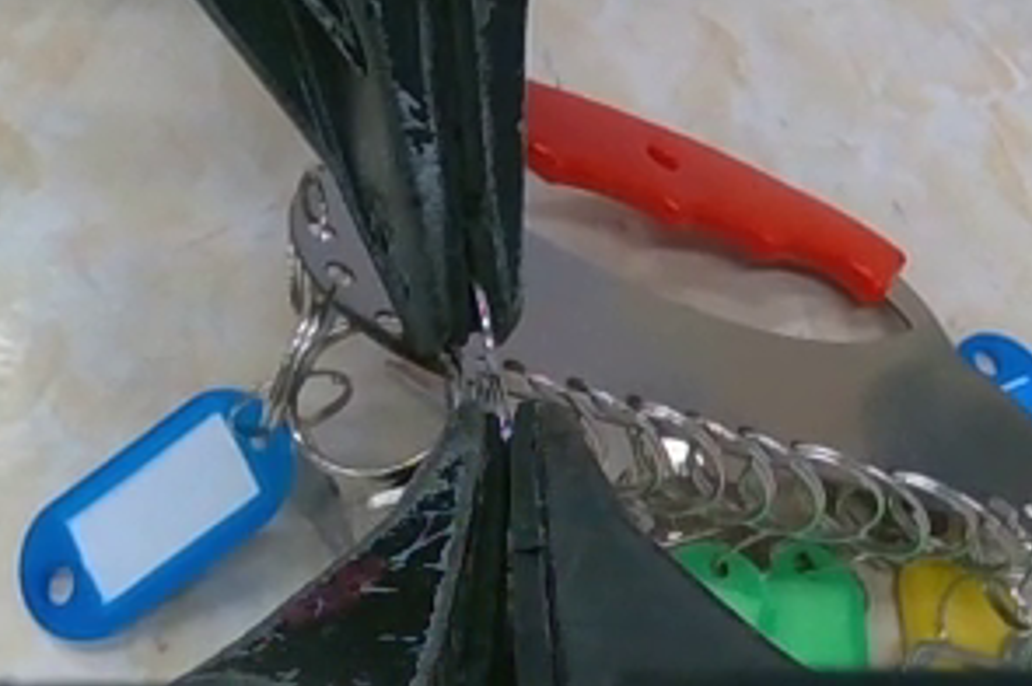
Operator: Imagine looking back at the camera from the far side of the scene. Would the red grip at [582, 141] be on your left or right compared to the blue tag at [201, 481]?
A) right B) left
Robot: B) left
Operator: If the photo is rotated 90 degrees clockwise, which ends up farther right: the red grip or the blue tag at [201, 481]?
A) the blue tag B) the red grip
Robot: B) the red grip
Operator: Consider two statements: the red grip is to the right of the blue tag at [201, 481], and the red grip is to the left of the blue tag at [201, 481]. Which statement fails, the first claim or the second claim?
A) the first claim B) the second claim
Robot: B) the second claim
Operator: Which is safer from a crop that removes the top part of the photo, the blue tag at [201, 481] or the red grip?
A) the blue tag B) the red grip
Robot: A) the blue tag
